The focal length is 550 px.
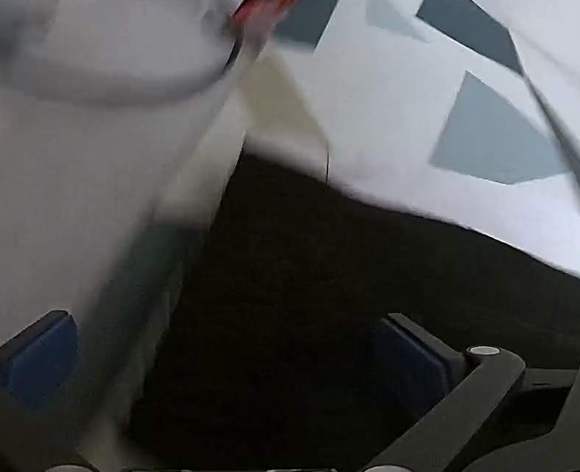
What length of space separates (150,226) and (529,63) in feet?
1.280

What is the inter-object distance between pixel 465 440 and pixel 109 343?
15.0 centimetres

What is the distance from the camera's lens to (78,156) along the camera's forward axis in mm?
226

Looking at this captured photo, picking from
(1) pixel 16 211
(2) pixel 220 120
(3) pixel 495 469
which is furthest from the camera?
(2) pixel 220 120

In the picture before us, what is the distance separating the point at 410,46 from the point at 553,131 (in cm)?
15.3

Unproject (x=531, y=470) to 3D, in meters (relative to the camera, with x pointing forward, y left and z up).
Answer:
(0.064, -0.033, -0.032)

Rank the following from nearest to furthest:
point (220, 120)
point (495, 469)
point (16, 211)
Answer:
1. point (495, 469)
2. point (16, 211)
3. point (220, 120)

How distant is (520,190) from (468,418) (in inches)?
13.39

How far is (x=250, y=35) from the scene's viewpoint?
314 millimetres

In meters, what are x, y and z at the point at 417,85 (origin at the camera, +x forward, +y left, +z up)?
(0.379, -0.094, 0.107)

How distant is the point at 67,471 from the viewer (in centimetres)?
6.2

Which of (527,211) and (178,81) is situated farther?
(527,211)

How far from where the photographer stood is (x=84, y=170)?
224 mm

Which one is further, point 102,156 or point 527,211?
point 527,211

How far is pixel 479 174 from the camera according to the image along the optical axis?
0.370 meters

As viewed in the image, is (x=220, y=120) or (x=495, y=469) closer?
(x=495, y=469)

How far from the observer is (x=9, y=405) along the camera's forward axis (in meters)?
0.076

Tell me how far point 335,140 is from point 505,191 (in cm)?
14.7

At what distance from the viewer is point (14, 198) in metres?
0.205

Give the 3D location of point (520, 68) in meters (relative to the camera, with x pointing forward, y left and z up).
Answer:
(0.443, -0.210, 0.143)

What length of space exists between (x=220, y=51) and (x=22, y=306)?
181mm

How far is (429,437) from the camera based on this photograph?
7.5 centimetres

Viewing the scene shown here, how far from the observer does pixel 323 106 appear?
321 mm
